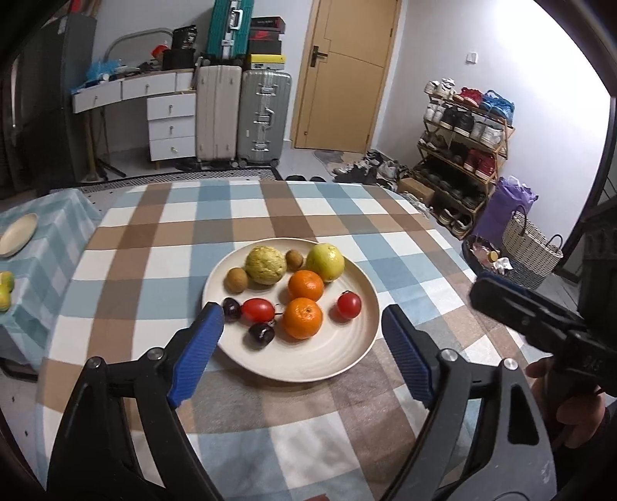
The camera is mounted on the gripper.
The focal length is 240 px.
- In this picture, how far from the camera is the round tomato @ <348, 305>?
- 33.1 cm
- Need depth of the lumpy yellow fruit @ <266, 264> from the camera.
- 33.6 cm
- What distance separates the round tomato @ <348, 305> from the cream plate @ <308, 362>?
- 10.2 cm
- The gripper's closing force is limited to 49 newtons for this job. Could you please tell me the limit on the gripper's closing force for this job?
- The closing force is limited to 49 newtons.
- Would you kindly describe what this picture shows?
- A gripper with two black jaws reaches over a table with a checked cloth, where a plate holds various fruits and vegetables, with suitcases, a door and a rack of shoes in the background.
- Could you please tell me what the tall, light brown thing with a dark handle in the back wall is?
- It is a closed door.
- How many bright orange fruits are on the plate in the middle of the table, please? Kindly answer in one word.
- Two
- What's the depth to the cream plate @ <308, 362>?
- 27.7 cm
